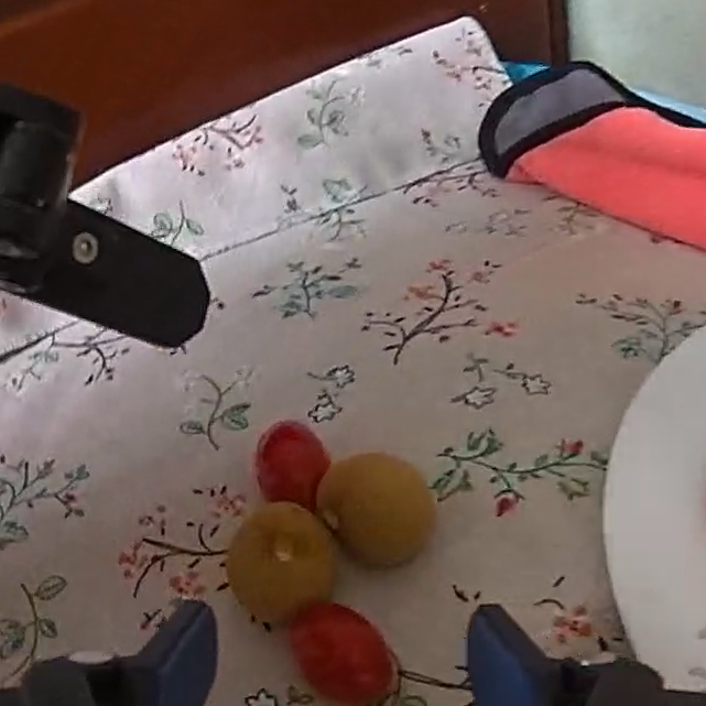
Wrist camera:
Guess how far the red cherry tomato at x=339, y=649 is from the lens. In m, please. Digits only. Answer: 0.178
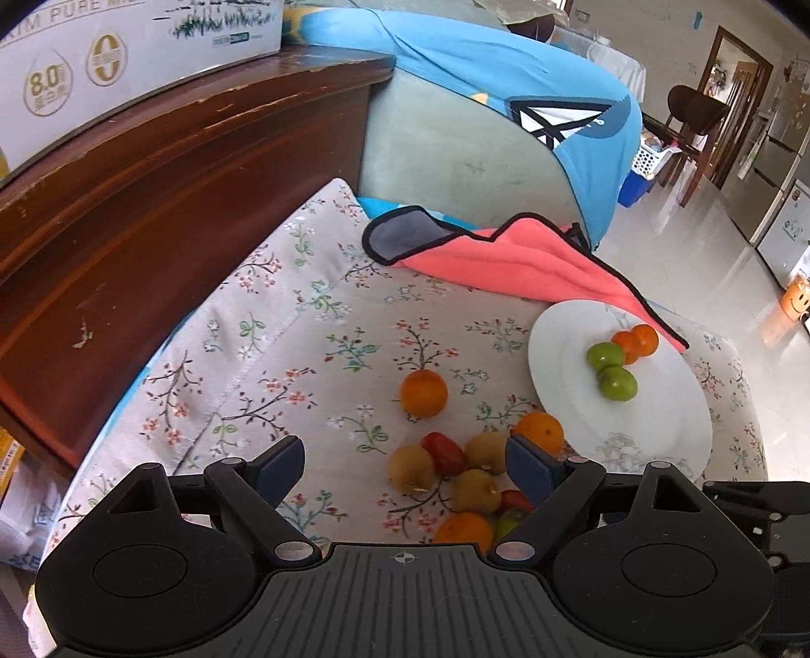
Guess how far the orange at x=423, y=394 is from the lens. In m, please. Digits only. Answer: 0.236
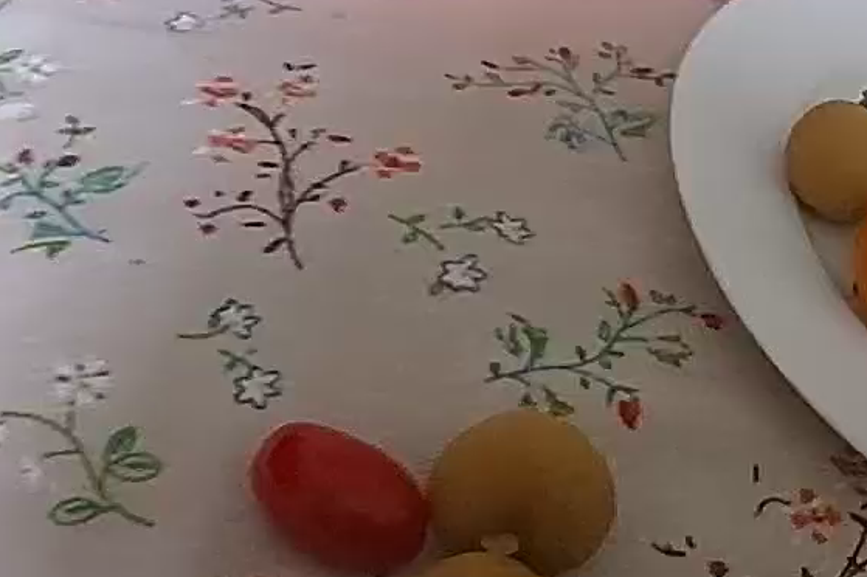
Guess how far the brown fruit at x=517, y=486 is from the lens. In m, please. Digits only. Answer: 0.183
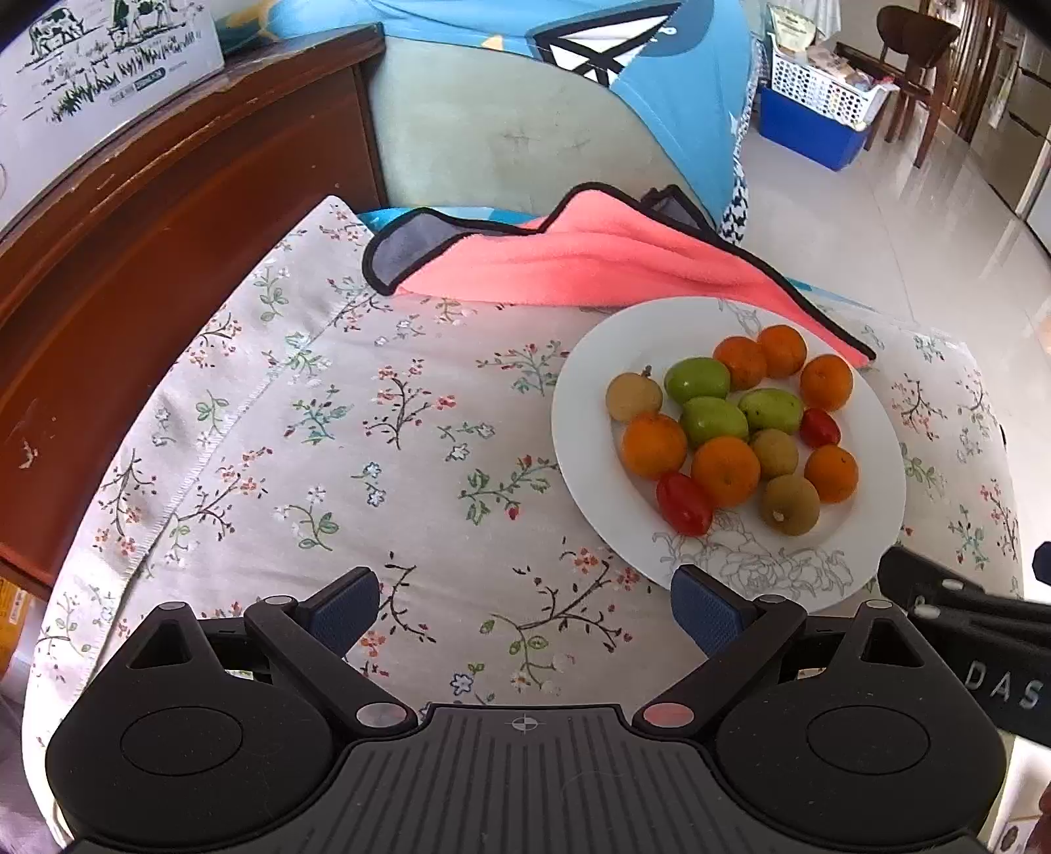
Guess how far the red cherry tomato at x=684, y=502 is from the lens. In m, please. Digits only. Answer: 0.207
